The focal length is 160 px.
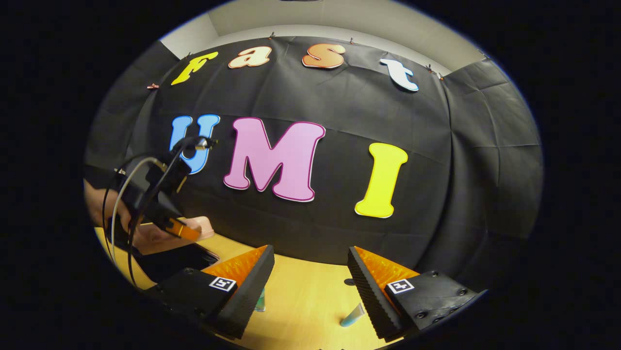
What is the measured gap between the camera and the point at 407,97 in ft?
1.645

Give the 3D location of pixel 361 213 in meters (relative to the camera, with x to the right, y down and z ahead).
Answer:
(0.181, 0.142, 0.531)

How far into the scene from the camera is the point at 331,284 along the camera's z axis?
17.79 inches

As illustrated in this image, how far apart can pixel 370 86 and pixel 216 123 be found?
673 mm

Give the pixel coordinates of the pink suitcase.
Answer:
[204, 224]

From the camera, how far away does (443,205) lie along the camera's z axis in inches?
20.07

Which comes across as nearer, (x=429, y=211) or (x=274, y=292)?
(x=274, y=292)

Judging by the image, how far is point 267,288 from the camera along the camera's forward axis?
380 millimetres

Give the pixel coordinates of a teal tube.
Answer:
(352, 316)

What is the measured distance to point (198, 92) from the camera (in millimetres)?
498

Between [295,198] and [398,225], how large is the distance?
0.427 metres

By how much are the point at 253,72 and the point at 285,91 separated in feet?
0.753

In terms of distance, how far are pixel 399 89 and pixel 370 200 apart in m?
0.573

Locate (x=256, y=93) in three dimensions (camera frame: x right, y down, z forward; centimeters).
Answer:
(-22.7, -40.0, 52.1)

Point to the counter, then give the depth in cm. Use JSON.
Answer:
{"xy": [301, 291], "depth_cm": 39.0}

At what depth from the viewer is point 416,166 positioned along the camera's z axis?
1.674 ft

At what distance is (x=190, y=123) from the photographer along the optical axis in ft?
1.681

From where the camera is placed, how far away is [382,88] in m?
0.506
